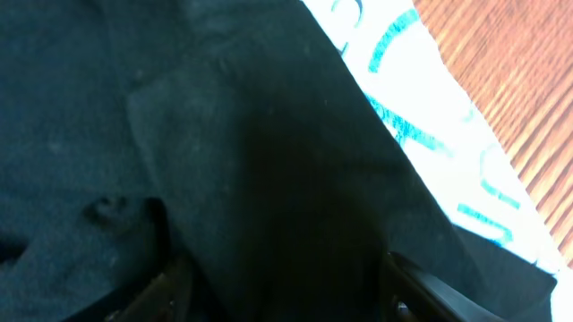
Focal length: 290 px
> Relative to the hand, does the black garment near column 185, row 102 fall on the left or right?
Left, no doubt.
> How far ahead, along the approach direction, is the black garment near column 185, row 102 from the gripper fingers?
The black garment near column 185, row 102: 0.022 m.
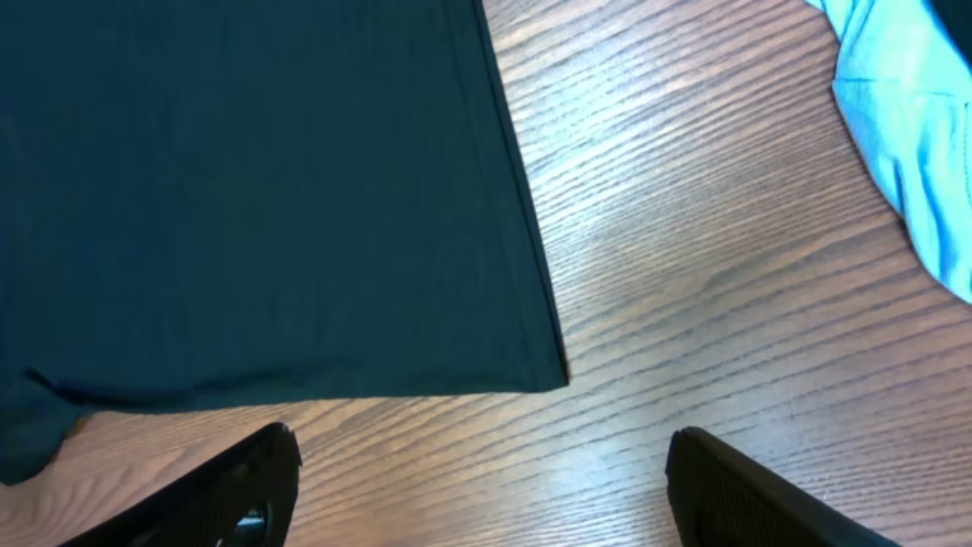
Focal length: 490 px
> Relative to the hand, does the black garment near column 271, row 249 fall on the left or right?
Left, no doubt.
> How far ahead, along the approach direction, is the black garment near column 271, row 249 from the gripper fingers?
The black garment near column 271, row 249: 0.240 m.
